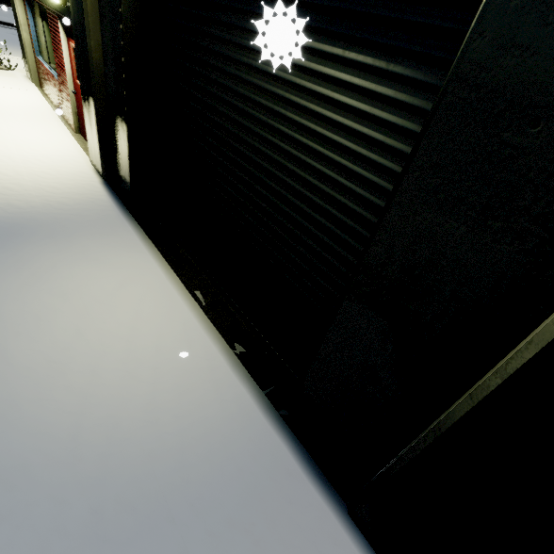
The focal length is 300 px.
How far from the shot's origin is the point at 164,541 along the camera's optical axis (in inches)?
88.6

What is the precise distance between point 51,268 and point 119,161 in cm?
285

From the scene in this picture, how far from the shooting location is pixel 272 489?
2.66 metres

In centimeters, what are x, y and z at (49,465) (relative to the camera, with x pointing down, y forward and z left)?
(152, 246, 182)

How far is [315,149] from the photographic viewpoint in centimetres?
269

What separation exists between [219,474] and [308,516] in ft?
2.77

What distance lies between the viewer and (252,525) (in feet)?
8.02

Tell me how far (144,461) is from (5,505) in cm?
92

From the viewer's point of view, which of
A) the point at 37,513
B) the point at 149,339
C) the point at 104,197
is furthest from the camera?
the point at 104,197

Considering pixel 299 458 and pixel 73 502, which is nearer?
pixel 73 502

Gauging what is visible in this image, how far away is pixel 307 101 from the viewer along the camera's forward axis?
8.64ft

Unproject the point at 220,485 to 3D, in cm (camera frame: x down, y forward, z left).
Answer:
(181, 261, 48)

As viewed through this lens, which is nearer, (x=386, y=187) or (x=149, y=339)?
(x=386, y=187)

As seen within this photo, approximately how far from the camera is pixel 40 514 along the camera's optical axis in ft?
7.29

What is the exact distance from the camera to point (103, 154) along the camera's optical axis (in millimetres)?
6169

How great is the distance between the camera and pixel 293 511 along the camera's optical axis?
257 cm

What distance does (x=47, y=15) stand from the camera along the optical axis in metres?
7.64

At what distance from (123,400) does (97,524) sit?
3.20 feet

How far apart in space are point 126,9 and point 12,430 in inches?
210

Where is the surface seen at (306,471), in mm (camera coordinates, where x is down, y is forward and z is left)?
(1866, 2860, -289)

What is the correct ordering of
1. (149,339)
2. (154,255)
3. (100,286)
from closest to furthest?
(149,339)
(100,286)
(154,255)

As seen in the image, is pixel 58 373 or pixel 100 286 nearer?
pixel 58 373

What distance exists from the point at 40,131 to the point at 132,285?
250 inches
